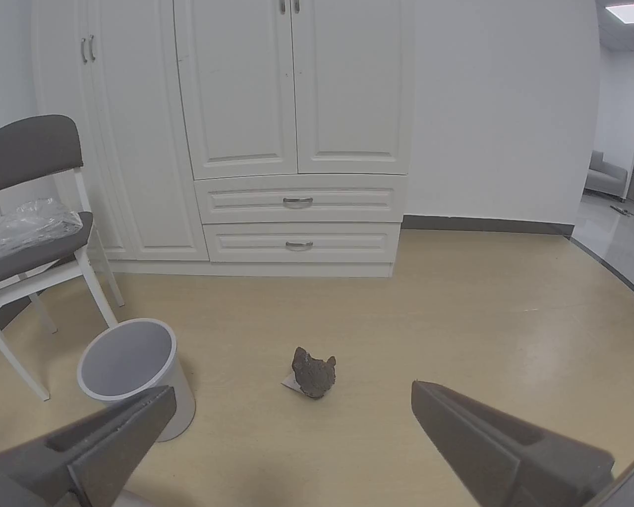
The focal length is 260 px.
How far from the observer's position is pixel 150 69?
67.9cm

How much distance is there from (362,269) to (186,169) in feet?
2.672

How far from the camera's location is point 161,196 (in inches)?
36.16

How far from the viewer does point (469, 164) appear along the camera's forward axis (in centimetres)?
138.5

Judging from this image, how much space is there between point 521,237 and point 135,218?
228.1 cm

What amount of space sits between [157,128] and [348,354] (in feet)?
3.369

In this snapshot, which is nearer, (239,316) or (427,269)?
(239,316)

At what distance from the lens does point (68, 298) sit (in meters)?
0.903

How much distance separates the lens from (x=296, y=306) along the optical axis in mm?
941

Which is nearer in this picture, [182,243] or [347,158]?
[347,158]

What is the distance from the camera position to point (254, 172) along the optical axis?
0.885 meters

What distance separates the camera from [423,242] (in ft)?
4.710

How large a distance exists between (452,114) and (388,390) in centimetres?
140.7

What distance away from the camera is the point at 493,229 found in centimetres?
157.3

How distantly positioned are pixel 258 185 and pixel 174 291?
0.586 metres

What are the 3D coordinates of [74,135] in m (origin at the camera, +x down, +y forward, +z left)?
(-0.402, 0.581, 0.788)

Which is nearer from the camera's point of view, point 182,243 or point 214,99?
point 214,99

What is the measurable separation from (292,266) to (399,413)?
692 millimetres

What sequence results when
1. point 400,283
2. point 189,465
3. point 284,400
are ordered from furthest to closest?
1. point 400,283
2. point 284,400
3. point 189,465

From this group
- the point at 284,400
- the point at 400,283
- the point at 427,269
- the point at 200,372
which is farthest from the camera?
the point at 427,269

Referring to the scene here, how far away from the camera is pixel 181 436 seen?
0.484 metres

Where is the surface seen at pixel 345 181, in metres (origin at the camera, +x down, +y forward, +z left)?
(-0.255, 0.902, -0.105)

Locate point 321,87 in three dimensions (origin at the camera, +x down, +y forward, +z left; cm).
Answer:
(-53.6, 75.2, -2.4)
